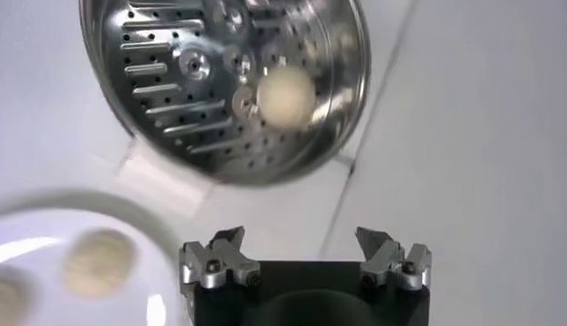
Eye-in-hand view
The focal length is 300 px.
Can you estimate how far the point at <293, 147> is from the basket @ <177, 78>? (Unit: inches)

Just about 6.3 inches.

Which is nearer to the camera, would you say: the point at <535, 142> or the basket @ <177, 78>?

The basket @ <177, 78> is closer to the camera.

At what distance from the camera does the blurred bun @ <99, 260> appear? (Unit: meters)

Looks like 0.407 meters.

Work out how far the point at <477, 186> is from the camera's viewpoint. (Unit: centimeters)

About 76.6 centimeters.

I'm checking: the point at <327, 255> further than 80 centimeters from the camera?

No.

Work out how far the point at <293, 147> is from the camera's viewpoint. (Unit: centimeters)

Maybe 38.8 centimeters.

